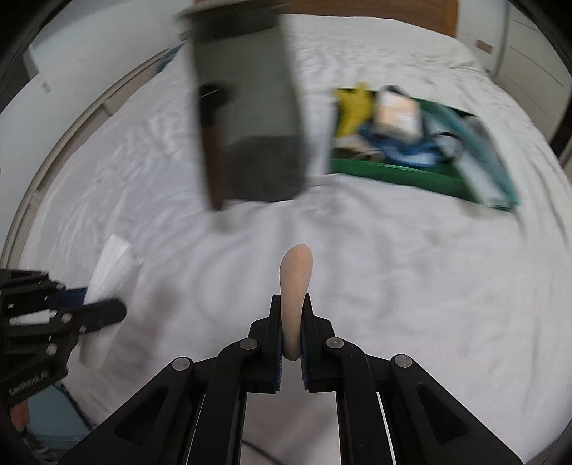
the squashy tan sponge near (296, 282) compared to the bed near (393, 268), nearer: The squashy tan sponge.
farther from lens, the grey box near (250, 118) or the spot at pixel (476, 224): The spot at pixel (476, 224).
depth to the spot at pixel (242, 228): 227mm.
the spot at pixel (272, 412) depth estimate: 138mm.
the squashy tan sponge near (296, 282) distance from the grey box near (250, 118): 140mm.
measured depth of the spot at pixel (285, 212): 232mm.
